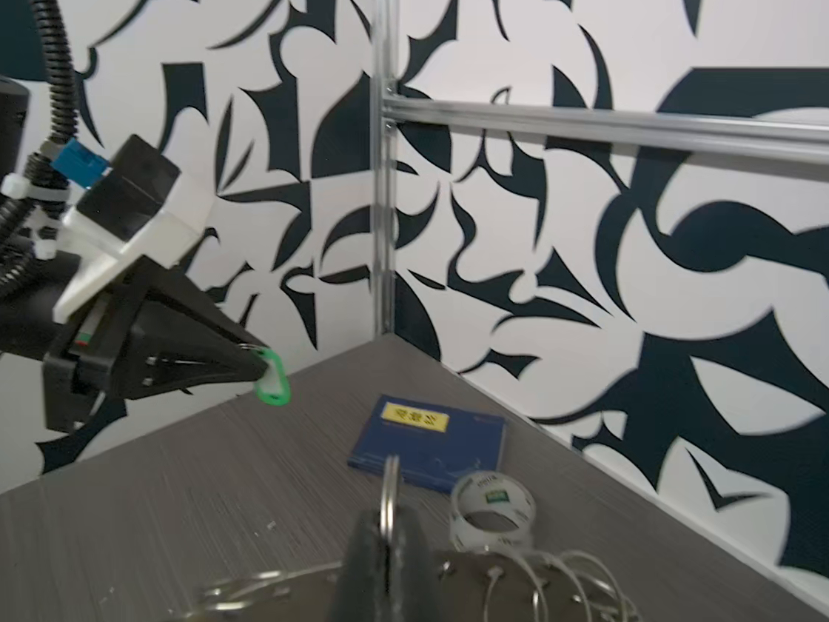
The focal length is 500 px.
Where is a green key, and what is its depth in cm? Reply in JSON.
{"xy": [274, 389], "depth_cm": 30.8}
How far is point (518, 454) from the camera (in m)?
0.666
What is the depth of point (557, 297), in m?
0.697
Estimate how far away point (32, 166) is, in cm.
20.8
